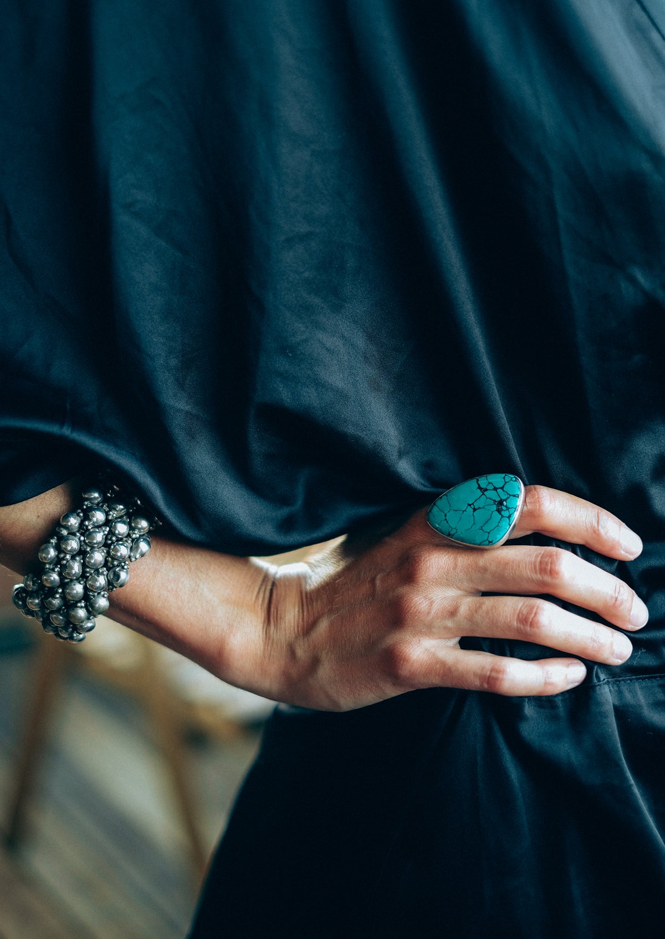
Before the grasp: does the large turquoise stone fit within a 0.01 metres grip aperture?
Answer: no
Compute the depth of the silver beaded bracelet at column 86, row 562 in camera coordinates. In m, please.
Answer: 0.409 metres
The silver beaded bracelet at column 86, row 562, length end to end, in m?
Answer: 0.067 metres
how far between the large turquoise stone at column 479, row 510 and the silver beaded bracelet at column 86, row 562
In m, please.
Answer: 0.165 metres
